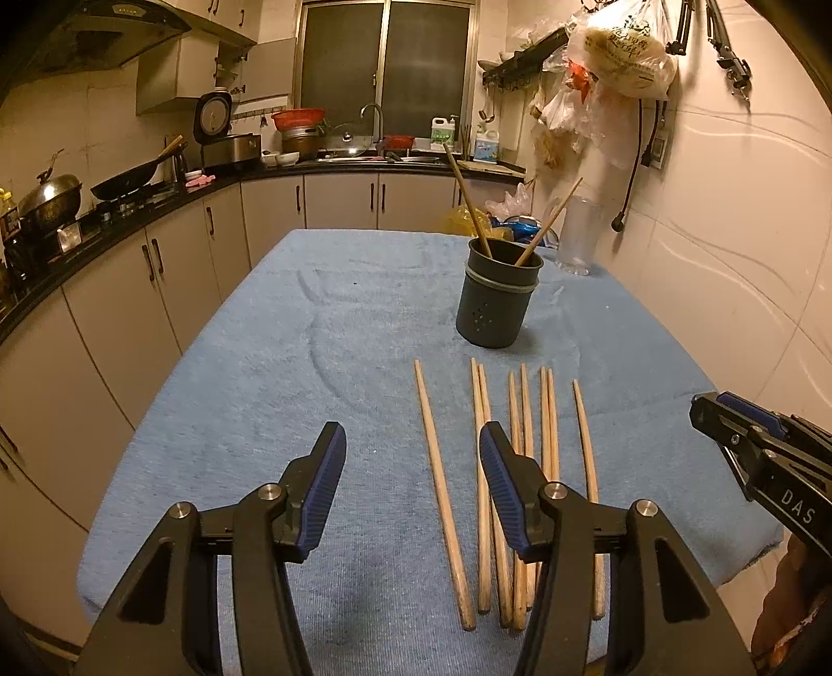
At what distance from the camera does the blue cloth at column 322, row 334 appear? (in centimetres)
33.6 centimetres

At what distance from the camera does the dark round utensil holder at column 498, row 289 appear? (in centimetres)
30.0 centimetres

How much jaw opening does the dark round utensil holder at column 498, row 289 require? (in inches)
2.8 inches

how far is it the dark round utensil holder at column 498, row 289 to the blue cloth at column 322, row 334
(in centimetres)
18.9 centimetres

